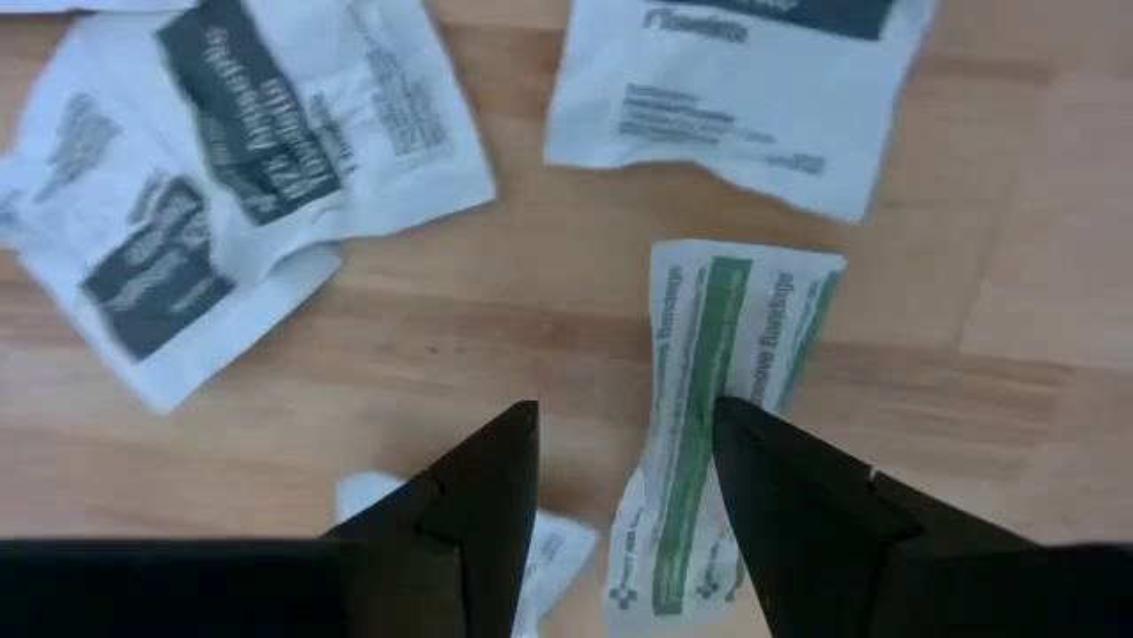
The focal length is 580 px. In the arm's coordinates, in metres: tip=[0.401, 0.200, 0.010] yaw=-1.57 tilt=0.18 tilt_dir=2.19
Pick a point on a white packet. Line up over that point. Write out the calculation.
White packet: at (746, 87)
Going straight down, the gripper lands at: (622, 404)
Error right in the image ≈ 0.016 m
Error up in the image ≈ 0.059 m
Image right, in the arm's axes = (cos(yaw), sin(yaw)) = (cos(-1.57), sin(-1.57)) = (0.001, -1.000)
Image up, in the arm's axes = (-sin(yaw), cos(yaw)) = (1.000, 0.001)
Move = error right * image right + error up * image up = 0.016 * (0.001, -1.000) + 0.059 * (1.000, 0.001) = (0.059, -0.016) m
Goal = tip + move = (0.401, 0.200) + (0.059, -0.016) = (0.460, 0.184) m
Distance to move = sqrt(0.059^2 + (-0.016)^2) = 0.061 m
Lined up before the move (within 0.02 m)? 0.061 >= 0.02, so no
